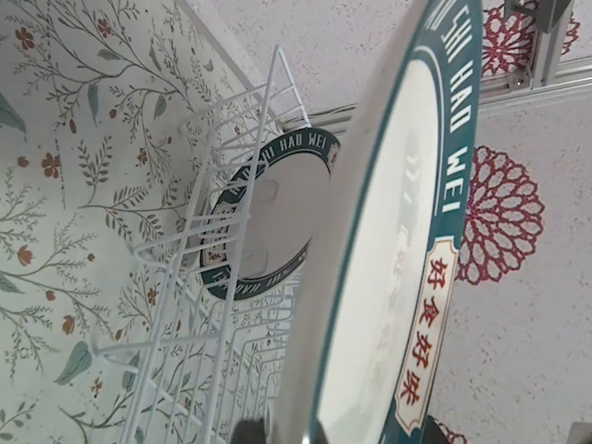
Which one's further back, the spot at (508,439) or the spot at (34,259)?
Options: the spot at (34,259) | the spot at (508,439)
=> the spot at (508,439)
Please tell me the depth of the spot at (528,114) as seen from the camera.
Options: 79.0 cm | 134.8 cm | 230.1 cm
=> 79.0 cm
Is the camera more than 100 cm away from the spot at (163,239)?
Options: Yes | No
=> No
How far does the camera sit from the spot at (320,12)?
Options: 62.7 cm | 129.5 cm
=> 62.7 cm
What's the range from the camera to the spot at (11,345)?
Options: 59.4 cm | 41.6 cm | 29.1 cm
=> 29.1 cm
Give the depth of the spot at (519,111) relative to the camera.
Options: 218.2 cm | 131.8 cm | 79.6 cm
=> 79.6 cm
